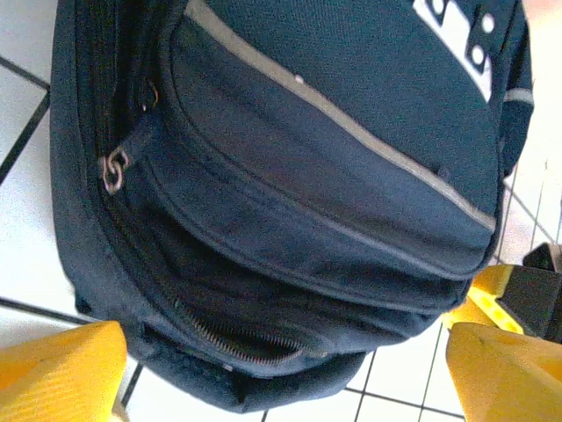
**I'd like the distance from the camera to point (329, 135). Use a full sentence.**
Point (329, 135) is at a depth of 173 mm.

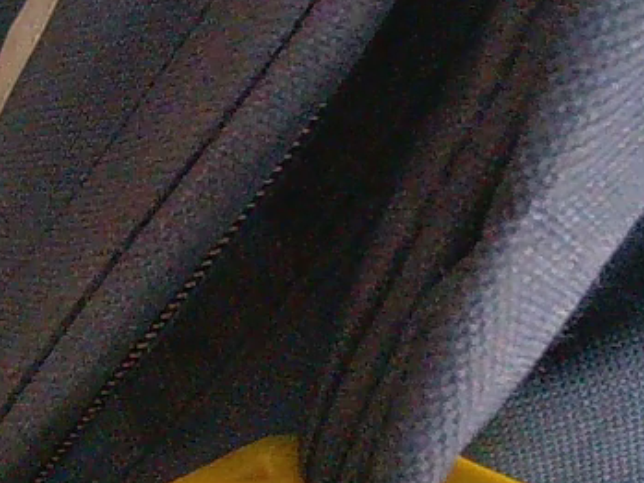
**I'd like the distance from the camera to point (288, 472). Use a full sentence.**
Point (288, 472) is at a depth of 81 mm.

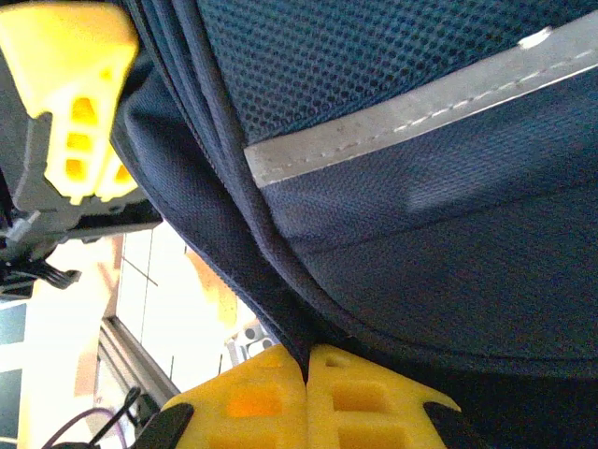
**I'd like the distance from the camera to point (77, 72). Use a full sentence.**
Point (77, 72) is at a depth of 107 mm.

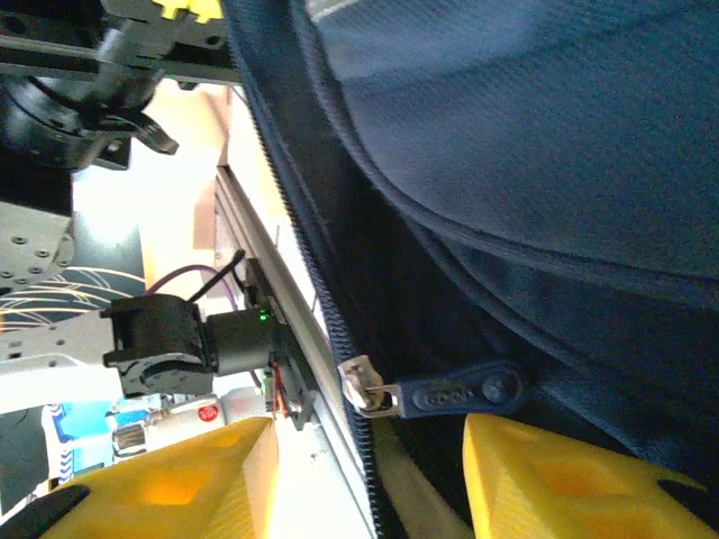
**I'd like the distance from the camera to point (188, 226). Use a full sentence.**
Point (188, 226) is at a depth of 699 mm.

